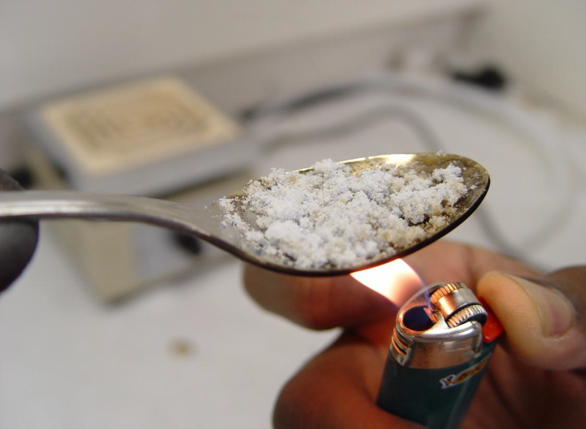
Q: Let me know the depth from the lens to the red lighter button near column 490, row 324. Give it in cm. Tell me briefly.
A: 13.2 cm or so.
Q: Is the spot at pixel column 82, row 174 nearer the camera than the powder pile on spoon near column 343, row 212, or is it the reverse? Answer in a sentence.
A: The powder pile on spoon near column 343, row 212 is closer.
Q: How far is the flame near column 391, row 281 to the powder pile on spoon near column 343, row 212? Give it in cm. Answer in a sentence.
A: That's roughly 2.4 cm.
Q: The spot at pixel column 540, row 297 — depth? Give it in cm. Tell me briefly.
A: Close to 14.0 cm.
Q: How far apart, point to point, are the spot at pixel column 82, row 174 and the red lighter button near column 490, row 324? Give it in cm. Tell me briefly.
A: Approximately 13.5 cm.
